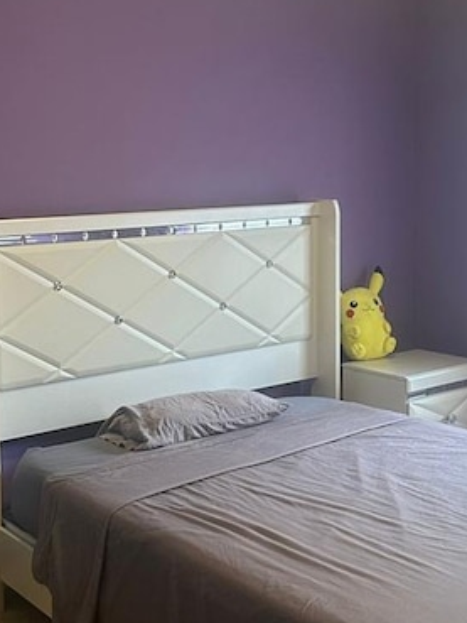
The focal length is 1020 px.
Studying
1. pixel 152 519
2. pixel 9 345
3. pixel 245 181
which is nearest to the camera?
pixel 152 519

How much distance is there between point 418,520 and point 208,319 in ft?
4.64

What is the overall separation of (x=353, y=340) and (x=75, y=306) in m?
1.45

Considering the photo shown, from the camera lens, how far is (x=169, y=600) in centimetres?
262

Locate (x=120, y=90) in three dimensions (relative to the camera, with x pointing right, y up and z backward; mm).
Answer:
(-416, 816, -3735)

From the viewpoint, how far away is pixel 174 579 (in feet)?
8.58

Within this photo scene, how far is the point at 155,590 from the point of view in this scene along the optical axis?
267cm

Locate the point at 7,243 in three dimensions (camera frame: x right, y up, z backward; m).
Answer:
(-0.75, 0.23, -3.38)

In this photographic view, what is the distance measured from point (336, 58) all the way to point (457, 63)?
0.58m

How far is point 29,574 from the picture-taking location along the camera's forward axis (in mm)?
3287

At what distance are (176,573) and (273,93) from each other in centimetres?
226

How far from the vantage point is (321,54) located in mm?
4364

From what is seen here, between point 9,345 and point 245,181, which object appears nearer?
point 9,345

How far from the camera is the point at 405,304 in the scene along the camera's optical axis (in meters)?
4.87

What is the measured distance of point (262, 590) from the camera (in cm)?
241

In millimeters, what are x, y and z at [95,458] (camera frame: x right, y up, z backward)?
(-448, -474, -3348)

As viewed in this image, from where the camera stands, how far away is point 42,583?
10.2ft

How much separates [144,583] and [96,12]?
6.67ft

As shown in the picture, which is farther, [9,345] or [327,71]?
[327,71]

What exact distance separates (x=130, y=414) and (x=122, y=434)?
0.07 m

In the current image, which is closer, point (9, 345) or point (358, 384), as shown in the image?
point (9, 345)

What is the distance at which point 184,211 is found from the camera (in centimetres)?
386

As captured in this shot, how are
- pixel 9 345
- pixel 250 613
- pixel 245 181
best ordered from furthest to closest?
1. pixel 245 181
2. pixel 9 345
3. pixel 250 613
